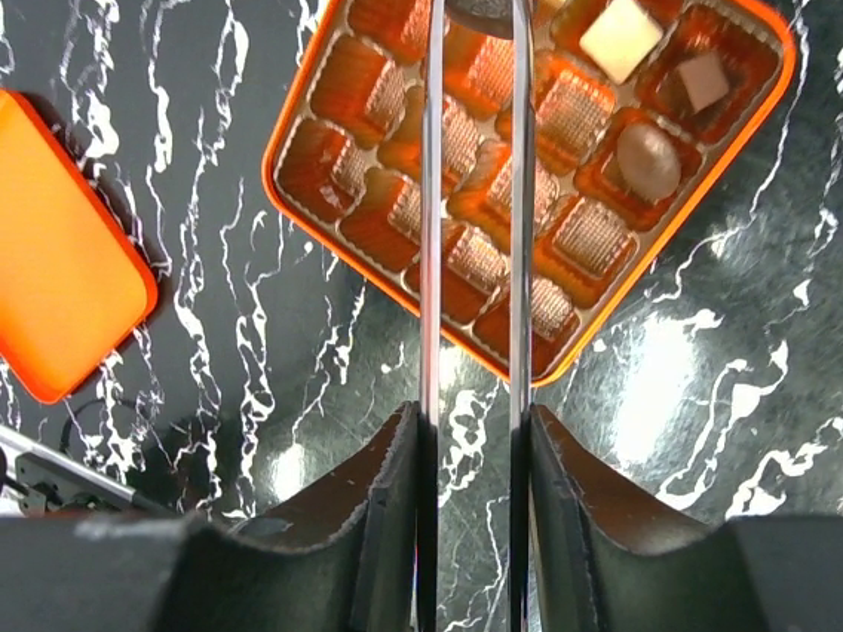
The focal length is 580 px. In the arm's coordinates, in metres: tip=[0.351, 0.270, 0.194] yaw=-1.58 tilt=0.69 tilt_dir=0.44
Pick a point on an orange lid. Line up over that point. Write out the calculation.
Orange lid: at (67, 275)
Going straight down, the gripper lands at: (574, 312)
Error right in the image: about -0.394 m
Error up in the image: about -0.003 m
Image right, in the arm's axes = (cos(yaw), sin(yaw)) = (cos(-1.58), sin(-1.58)) = (-0.009, -1.000)
Image up, in the arm's axes = (-sin(yaw), cos(yaw)) = (1.000, -0.009)
Move = error right * image right + error up * image up = -0.394 * (-0.009, -1.000) + (-0.003) * (1.000, -0.009) = (0.001, 0.394) m
Target = tip + move = (0.351, 0.270) + (0.001, 0.394) = (0.352, 0.664) m
Distance to move = sqrt(0.001^2 + 0.394^2) = 0.394 m
Lined up already (within 0.02 m)? 0.394 >= 0.02, so no
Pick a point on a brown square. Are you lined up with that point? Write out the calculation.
Brown square: at (702, 82)
Going straight down, the gripper lands at: (574, 312)
Error right in the image: about 0.049 m
Error up in the image: about 0.098 m
Image right, in the arm's axes = (cos(yaw), sin(yaw)) = (cos(-1.58), sin(-1.58)) = (-0.009, -1.000)
Image up, in the arm's axes = (-sin(yaw), cos(yaw)) = (1.000, -0.009)
Move = error right * image right + error up * image up = 0.049 * (-0.009, -1.000) + 0.098 * (1.000, -0.009) = (0.098, -0.050) m
Target = tip + move = (0.351, 0.270) + (0.098, -0.050) = (0.449, 0.220) m
Distance to move = sqrt(0.098^2 + (-0.050)^2) = 0.110 m
Lined up (within 0.02 m)? 0.110 >= 0.02, so no
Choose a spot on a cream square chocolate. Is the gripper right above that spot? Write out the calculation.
Cream square chocolate: at (619, 34)
Going straight down, the gripper lands at: (574, 312)
Error right in the image: about 0.013 m
Error up in the image: about 0.122 m
Image right, in the arm's axes = (cos(yaw), sin(yaw)) = (cos(-1.58), sin(-1.58)) = (-0.009, -1.000)
Image up, in the arm's axes = (-sin(yaw), cos(yaw)) = (1.000, -0.009)
Move = error right * image right + error up * image up = 0.013 * (-0.009, -1.000) + 0.122 * (1.000, -0.009) = (0.122, -0.014) m
Target = tip + move = (0.351, 0.270) + (0.122, -0.014) = (0.473, 0.256) m
Distance to move = sqrt(0.122^2 + (-0.014)^2) = 0.123 m
Lined up (within 0.02 m)? 0.123 >= 0.02, so no
